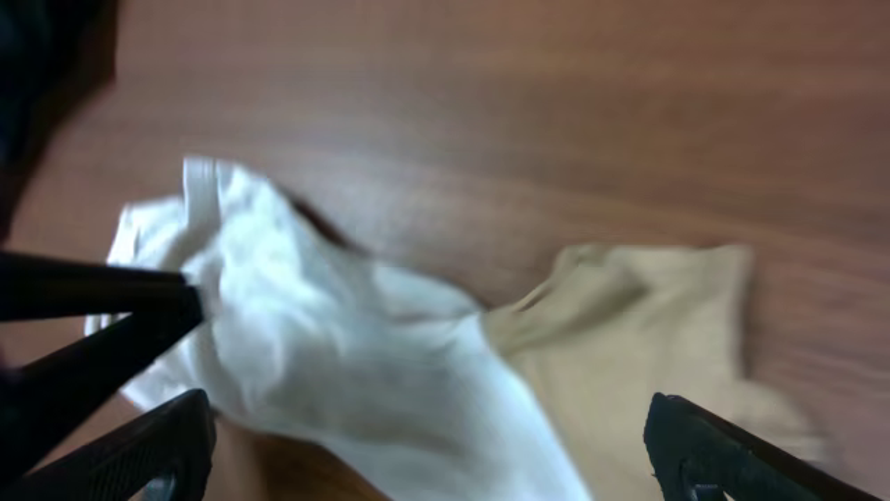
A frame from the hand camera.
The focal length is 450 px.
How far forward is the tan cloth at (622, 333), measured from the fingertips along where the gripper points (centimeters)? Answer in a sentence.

The forward distance from the fingertips along the gripper's pointing direction to the tan cloth at (622, 333) is 7.5 cm.

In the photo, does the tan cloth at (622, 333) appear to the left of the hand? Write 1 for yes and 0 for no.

0

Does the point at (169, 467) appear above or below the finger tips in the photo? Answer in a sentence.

In the photo, the point at (169, 467) is below the finger tips.

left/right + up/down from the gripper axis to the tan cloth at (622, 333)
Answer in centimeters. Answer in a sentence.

The alignment correction needed for the tan cloth at (622, 333) in gripper coordinates is 7.0 cm to the right and 3.1 cm down.

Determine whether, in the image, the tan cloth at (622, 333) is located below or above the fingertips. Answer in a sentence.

In the image, the tan cloth at (622, 333) is above the fingertips.

